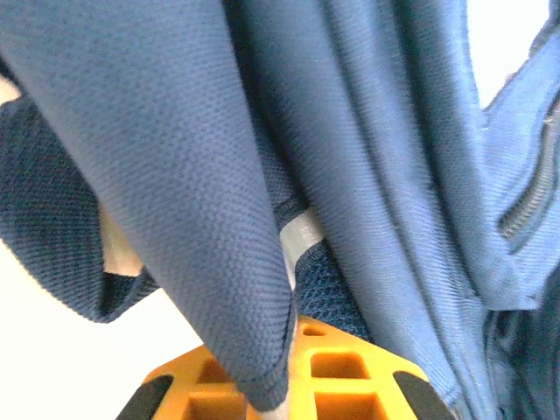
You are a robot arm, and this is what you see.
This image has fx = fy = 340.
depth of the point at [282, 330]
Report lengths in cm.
6.1
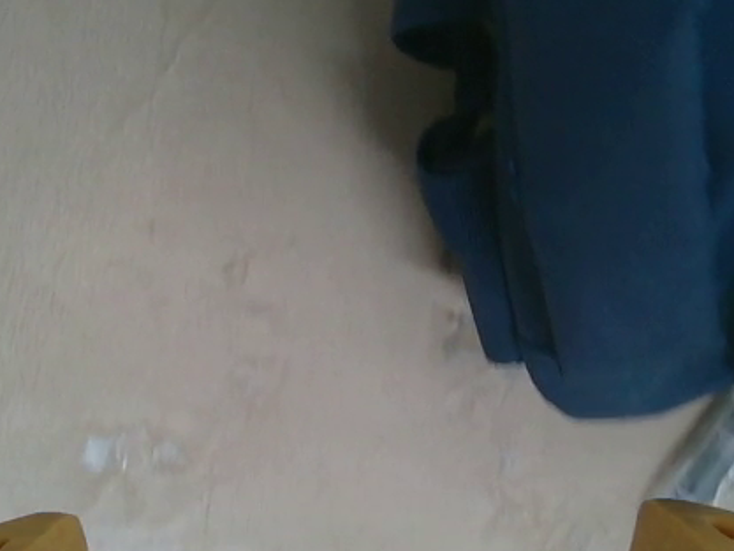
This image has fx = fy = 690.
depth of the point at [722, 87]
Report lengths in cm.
13.1
